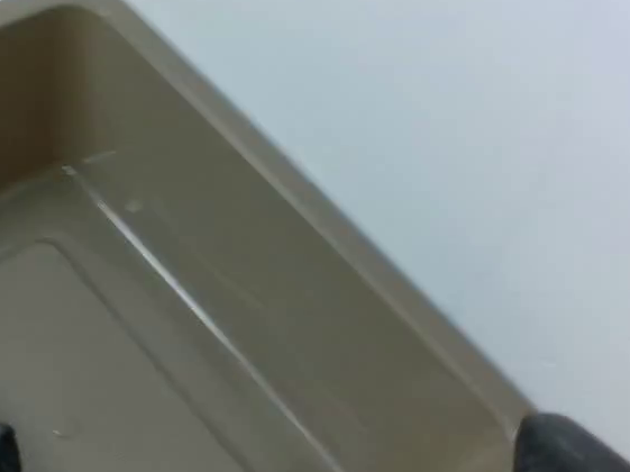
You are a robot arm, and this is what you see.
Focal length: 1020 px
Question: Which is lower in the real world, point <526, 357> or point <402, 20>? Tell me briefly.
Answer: Point <526, 357> is lower.

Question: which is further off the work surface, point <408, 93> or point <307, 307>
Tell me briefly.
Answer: Point <408, 93> is higher.

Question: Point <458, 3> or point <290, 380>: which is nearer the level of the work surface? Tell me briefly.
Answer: Point <290, 380> is lower.

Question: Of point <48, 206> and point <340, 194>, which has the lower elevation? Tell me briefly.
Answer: Point <48, 206> is lower.

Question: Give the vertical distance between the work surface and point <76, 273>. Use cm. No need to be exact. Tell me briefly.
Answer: Its height is 0 cm.

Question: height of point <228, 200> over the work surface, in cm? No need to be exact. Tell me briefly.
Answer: Its height is 7 cm.

